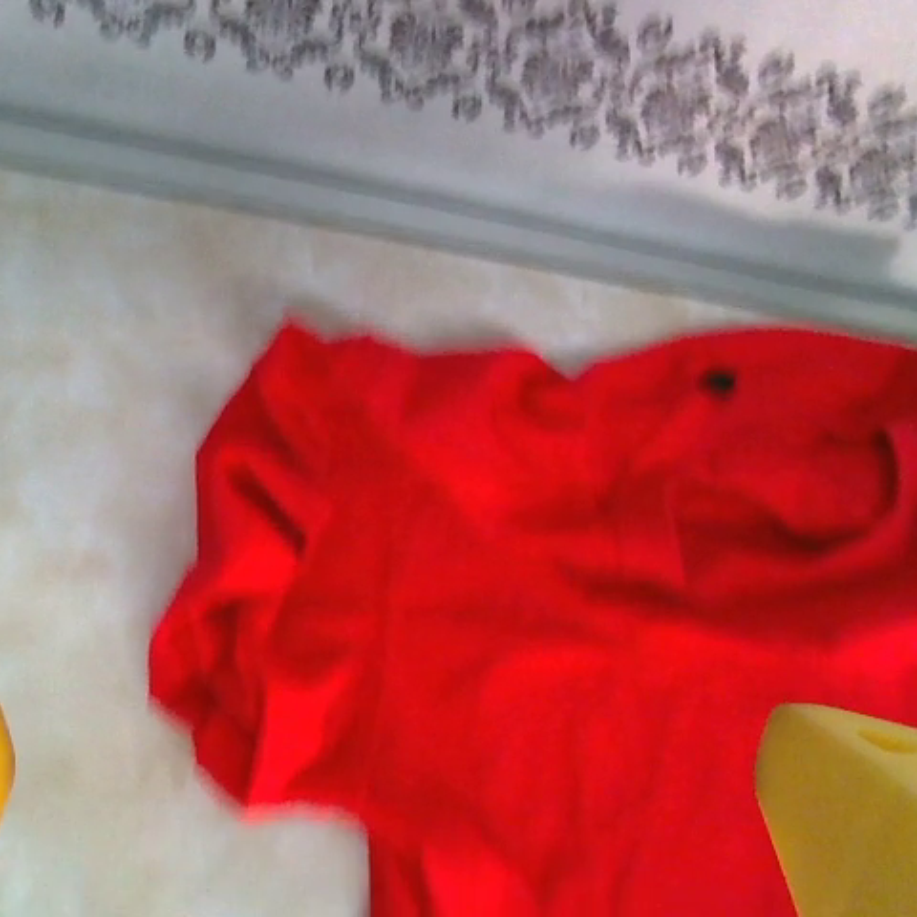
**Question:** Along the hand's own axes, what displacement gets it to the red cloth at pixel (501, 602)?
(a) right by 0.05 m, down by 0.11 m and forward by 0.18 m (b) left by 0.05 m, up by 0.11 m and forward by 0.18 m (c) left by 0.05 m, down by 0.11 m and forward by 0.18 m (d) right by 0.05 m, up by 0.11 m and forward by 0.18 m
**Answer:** a

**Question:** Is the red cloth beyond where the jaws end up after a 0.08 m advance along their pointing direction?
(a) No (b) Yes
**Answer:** b

